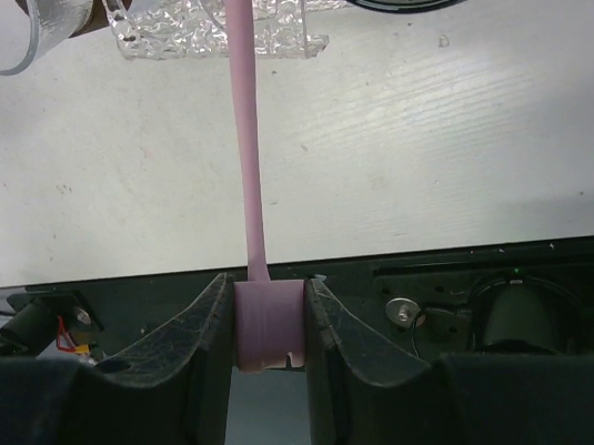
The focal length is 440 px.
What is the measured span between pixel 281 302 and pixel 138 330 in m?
0.47

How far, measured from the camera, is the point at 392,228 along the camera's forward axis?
310mm

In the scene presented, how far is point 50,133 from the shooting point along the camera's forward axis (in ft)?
1.32

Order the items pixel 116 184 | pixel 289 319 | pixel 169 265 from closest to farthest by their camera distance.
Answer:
pixel 289 319, pixel 116 184, pixel 169 265

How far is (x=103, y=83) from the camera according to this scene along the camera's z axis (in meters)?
0.34

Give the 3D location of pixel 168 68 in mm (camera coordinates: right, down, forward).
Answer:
(-92, -110, 309)

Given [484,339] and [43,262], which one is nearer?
[484,339]

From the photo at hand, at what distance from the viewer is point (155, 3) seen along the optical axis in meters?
0.19

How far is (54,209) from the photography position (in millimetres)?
474

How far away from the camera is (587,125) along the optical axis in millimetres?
227

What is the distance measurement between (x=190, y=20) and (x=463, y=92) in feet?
0.48

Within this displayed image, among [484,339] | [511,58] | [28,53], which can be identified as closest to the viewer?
[28,53]

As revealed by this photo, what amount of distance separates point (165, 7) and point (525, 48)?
0.566ft

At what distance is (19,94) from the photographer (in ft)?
1.28

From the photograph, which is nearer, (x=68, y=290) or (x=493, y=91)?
(x=493, y=91)

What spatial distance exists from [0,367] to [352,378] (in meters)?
0.04

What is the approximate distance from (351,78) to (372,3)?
13.7 centimetres

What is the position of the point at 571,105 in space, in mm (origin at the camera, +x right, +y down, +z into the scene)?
(138, -58, 225)

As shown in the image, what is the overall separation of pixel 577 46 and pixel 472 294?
155 millimetres

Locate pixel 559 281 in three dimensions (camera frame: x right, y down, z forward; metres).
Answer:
(0.155, 0.035, 0.263)

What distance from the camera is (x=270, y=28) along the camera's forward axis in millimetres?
176

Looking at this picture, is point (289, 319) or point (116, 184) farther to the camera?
point (116, 184)

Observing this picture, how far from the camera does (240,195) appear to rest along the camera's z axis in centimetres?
35.0
